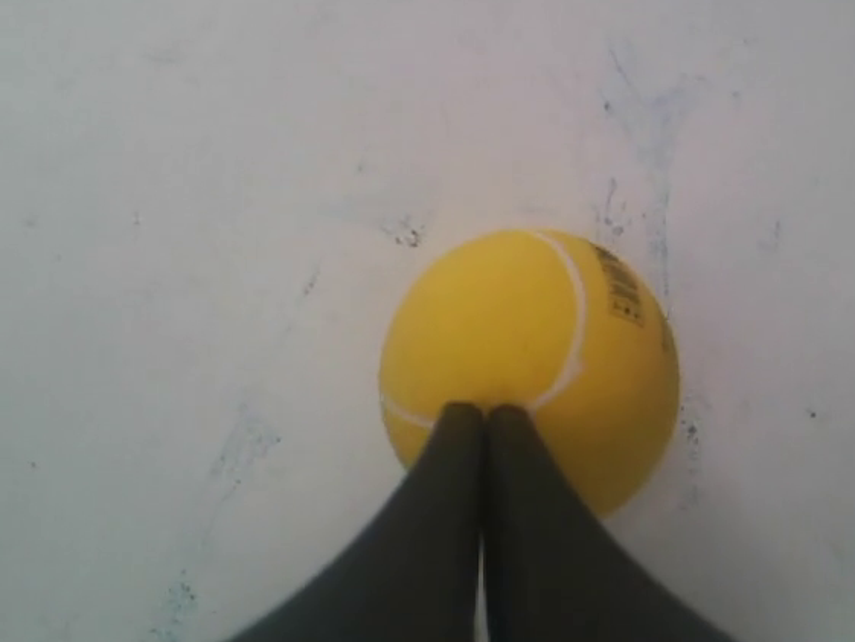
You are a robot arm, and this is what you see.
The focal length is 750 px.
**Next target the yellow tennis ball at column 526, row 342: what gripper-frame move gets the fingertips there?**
0.3 inches to the right; 0.4 inches up; 0.9 inches forward

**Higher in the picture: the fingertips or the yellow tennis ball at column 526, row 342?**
the yellow tennis ball at column 526, row 342

